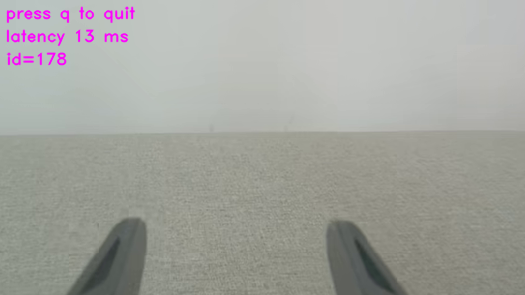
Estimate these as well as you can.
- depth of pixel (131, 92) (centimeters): 55.3
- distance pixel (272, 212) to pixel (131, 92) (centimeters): 33.8
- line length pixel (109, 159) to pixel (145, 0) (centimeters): 25.5
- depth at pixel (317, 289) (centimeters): 22.0
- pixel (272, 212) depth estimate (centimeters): 28.0
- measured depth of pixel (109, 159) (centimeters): 32.9
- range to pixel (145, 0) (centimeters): 51.8
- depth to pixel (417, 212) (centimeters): 29.7
